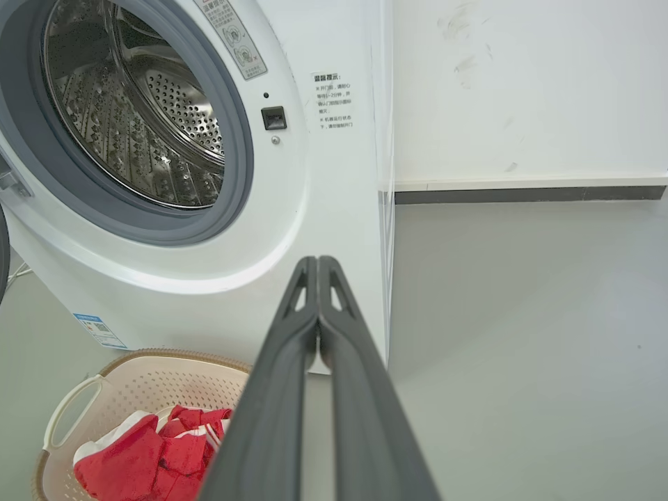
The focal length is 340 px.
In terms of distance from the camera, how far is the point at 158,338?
0.638 metres

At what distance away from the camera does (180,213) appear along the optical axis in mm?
531

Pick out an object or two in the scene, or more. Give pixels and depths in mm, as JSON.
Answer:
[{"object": "red clothes", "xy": [140, 456], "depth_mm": 438}]

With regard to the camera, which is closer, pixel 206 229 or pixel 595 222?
pixel 206 229

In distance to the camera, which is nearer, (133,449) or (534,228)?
(133,449)

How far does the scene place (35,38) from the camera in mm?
383

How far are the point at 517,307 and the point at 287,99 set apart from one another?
25.03 inches

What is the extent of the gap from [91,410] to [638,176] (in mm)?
1286

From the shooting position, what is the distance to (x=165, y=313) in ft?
1.884

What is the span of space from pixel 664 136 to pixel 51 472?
53.29 inches

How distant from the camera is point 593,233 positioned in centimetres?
85.5

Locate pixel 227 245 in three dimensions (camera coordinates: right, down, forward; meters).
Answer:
(-0.149, -0.008, 0.467)

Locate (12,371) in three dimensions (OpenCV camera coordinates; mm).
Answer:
(-760, 287, 733)

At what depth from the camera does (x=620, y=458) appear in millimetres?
493

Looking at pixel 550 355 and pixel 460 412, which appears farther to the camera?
pixel 550 355

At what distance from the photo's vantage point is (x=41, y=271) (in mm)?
559

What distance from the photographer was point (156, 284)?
0.533 metres

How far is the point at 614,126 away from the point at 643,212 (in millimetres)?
244
